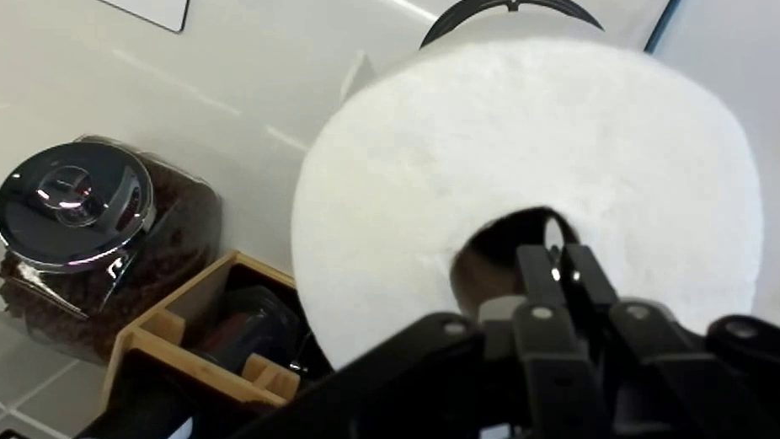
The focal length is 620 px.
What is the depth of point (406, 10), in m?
0.598
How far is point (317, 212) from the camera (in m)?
0.191
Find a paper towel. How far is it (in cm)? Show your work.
Position in the image: (526, 118)
Endpoints: (294, 202), (751, 158)
Apparent size = √((751 − 294)² + (202 − 158)²) = 459 px
Real size ≈ 13.2 cm
Depth = focal length × real size / apparent size = 620 × 13.2 / 459 = 17.8 cm
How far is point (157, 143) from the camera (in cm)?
69.8
